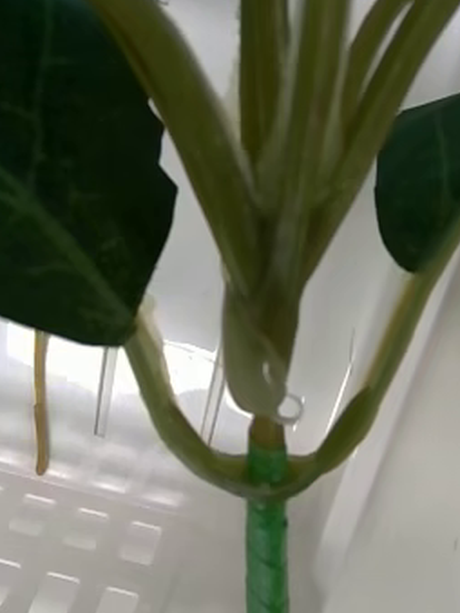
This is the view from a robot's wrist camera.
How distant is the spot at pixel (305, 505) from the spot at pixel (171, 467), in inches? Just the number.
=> 2.6
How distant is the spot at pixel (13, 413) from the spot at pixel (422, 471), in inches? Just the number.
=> 7.5
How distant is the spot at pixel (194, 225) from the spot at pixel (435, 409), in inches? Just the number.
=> 5.1
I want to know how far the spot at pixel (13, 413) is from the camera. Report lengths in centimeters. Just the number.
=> 32.8
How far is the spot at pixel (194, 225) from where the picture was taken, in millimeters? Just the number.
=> 284
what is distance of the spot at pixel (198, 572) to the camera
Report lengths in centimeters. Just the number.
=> 30.6
